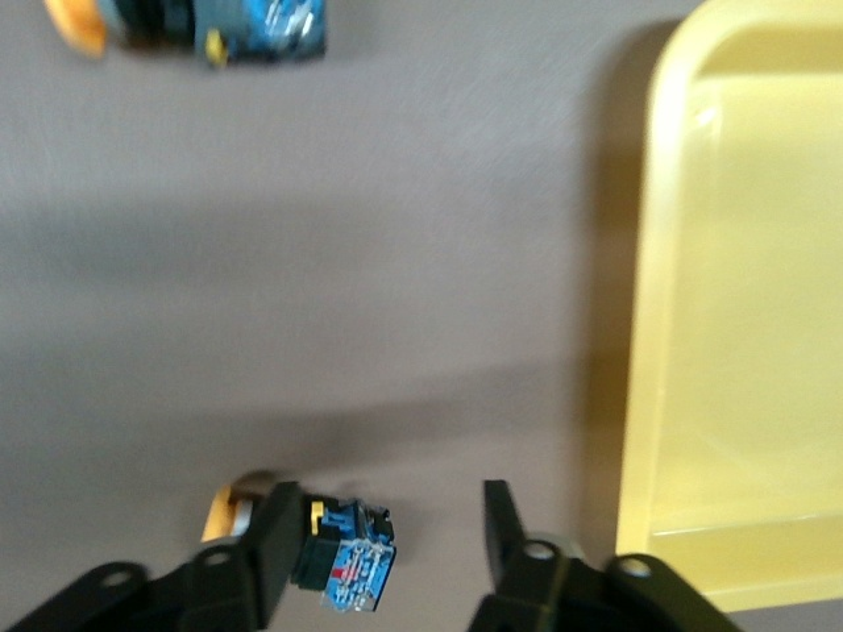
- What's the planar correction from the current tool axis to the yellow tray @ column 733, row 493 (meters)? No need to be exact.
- Right by 0.17 meters, down by 0.04 meters.
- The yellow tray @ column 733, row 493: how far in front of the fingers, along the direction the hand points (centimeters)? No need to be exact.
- About 9 centimeters.
